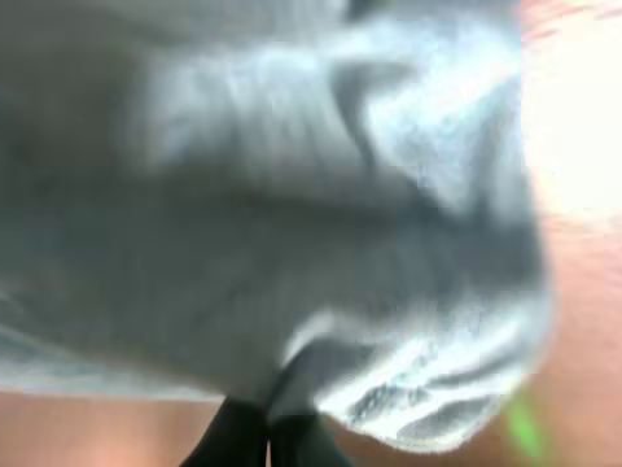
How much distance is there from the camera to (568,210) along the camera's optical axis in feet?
0.329

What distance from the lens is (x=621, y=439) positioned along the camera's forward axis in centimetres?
17.9

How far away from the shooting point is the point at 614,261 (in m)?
0.111

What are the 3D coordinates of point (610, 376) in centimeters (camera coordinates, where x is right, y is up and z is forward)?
(9.9, -4.7, 14.9)

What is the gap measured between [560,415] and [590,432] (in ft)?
0.066

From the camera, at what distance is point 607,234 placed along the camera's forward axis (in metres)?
0.105

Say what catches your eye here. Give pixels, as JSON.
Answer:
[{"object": "fabric", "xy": [245, 195]}]

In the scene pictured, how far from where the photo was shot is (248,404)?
0.233 ft

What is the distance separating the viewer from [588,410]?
16.5cm

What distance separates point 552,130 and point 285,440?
0.076m

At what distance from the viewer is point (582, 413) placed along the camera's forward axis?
0.166 m

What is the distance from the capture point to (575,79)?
8.0 centimetres

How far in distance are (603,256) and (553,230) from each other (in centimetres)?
1.7

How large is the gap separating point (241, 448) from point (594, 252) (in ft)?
0.319

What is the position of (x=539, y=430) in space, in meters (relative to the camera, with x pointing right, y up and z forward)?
(0.090, -0.078, 0.177)
